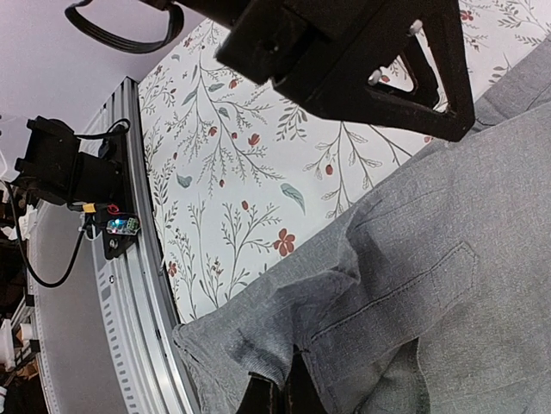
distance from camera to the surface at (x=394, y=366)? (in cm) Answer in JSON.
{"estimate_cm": 15.3}
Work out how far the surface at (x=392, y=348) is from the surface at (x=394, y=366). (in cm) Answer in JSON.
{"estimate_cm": 1.7}
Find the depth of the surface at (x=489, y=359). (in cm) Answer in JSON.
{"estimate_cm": 12.7}
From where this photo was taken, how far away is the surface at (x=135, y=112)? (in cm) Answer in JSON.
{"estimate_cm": 39.2}
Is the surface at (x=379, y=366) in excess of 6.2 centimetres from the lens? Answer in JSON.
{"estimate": true}
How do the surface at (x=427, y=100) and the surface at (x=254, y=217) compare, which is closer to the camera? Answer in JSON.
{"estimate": "surface at (x=427, y=100)"}
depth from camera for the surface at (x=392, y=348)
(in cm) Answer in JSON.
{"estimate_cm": 14.9}
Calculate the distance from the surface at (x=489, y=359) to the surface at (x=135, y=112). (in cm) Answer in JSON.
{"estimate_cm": 48.9}
